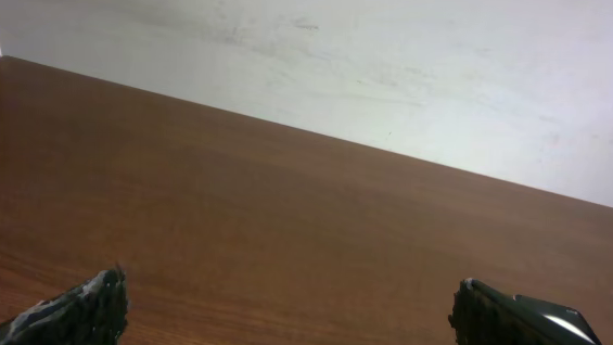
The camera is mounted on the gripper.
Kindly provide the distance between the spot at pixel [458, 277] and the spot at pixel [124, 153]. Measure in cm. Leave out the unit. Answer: 42
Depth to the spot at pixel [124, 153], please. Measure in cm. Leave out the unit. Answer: 44
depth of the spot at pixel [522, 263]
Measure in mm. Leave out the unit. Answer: 436
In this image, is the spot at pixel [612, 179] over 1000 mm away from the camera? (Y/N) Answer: N.
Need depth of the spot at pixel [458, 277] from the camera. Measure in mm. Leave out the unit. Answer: 386
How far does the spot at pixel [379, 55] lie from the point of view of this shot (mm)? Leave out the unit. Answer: 557
